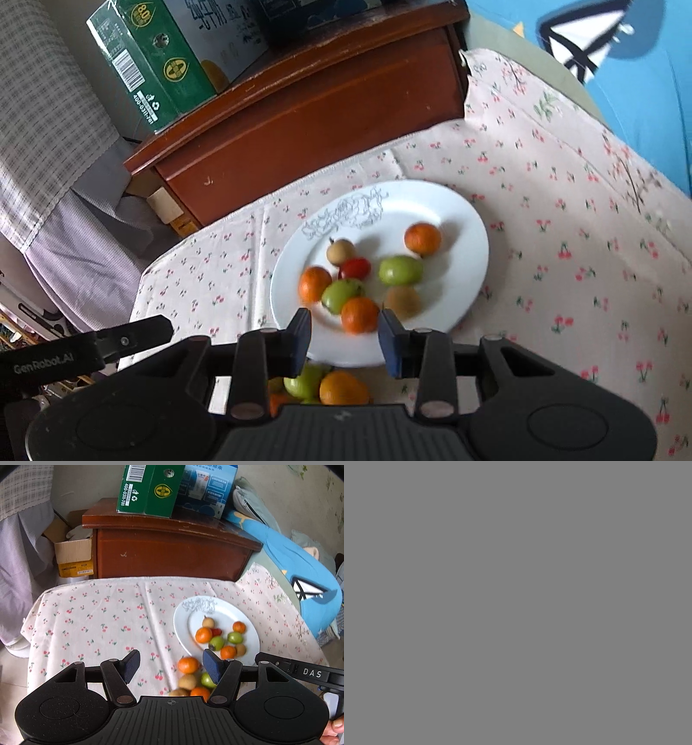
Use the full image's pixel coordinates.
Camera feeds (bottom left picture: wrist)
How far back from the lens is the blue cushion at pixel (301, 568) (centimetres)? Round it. About 30 cm
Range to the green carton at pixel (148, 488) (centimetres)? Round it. About 24 cm
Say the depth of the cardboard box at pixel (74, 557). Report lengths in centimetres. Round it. About 41 cm
